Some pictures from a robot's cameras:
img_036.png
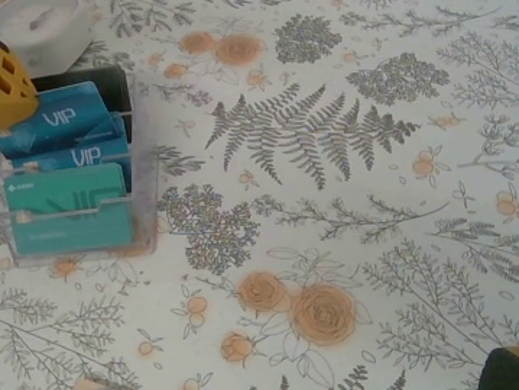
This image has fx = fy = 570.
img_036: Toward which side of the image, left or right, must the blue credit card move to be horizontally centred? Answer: right
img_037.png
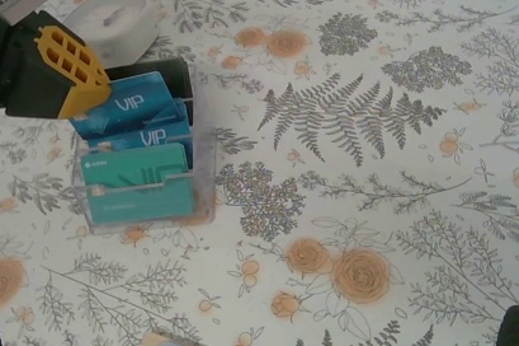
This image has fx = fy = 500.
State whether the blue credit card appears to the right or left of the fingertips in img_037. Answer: left
